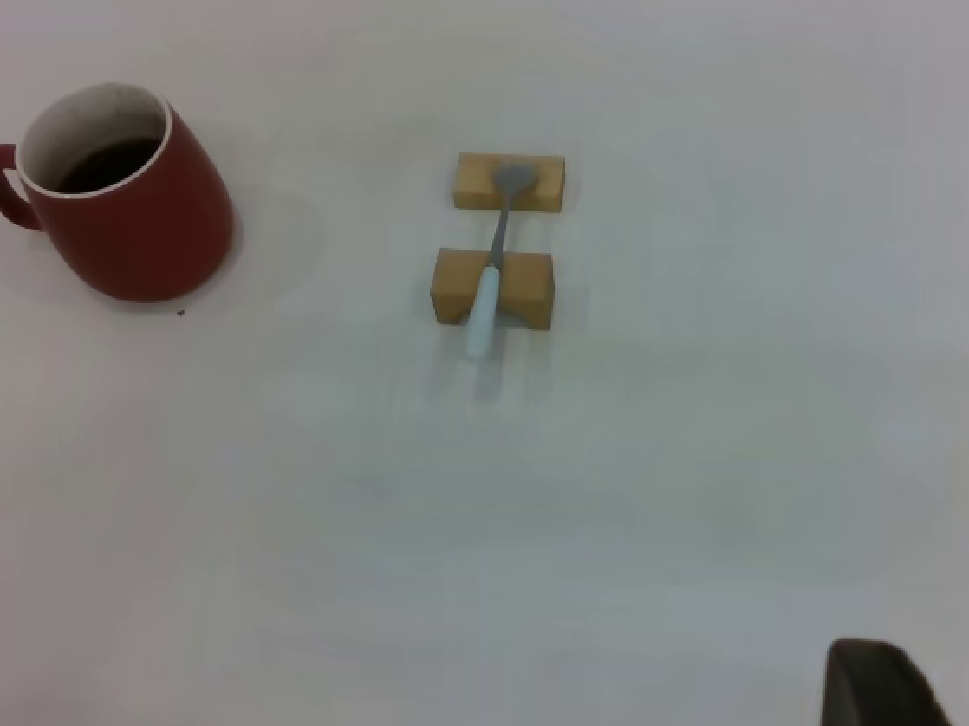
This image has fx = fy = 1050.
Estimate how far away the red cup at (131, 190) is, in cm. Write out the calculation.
Actual size ≈ 9.0 cm
Endpoints: (59, 249), (195, 139)
Apparent size = √((195 − 59)² + (249 − 139)²) = 175 px
Depth = focal length × actual size ÷ apparent size = 1050 × 9.0 ÷ 175 = 54.0 cm
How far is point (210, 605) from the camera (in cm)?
50.2
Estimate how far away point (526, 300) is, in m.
0.55
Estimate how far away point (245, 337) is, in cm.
57.6
